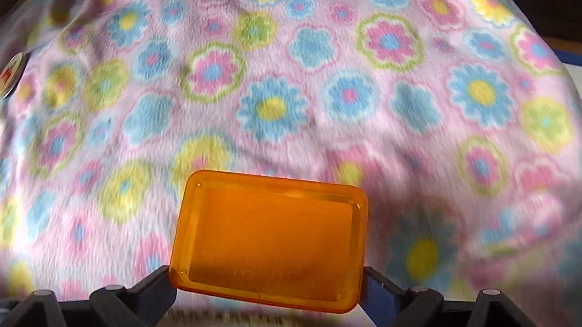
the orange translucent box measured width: 0.049 m
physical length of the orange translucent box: 0.076 m
